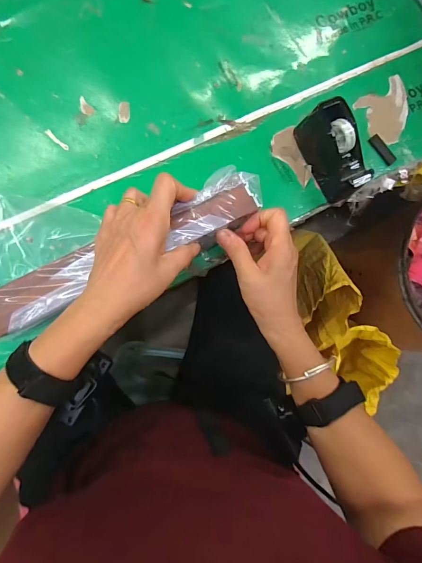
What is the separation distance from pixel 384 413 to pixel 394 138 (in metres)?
0.945

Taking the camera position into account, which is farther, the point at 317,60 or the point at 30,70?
the point at 317,60

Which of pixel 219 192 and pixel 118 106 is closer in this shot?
pixel 219 192

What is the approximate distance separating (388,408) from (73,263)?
113.0cm

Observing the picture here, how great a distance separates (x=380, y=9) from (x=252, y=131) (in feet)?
0.917

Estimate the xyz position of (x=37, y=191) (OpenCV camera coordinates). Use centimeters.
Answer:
(-21.0, -10.9, 40.0)

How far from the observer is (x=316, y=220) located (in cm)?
104.4

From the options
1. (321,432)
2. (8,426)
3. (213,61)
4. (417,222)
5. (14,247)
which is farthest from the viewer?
(417,222)

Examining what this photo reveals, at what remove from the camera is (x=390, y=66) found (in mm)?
479

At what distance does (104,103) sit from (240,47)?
0.654ft

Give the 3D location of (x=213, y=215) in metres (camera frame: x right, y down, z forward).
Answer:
(0.002, -0.069, 0.346)

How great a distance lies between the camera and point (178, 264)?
31.5 cm

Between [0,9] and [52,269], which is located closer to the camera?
[52,269]

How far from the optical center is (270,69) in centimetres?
44.9

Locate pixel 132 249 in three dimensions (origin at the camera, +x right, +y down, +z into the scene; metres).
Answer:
(-0.069, -0.028, 0.288)

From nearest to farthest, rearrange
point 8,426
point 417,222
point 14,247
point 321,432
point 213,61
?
point 8,426
point 321,432
point 14,247
point 213,61
point 417,222

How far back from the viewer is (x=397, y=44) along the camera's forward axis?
0.492 meters

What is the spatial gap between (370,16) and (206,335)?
21.09 inches

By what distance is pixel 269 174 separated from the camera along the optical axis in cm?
43.8

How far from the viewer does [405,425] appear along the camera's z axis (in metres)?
1.085

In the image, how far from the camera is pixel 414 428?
1.086m

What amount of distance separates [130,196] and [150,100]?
0.585 ft

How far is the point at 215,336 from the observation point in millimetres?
527
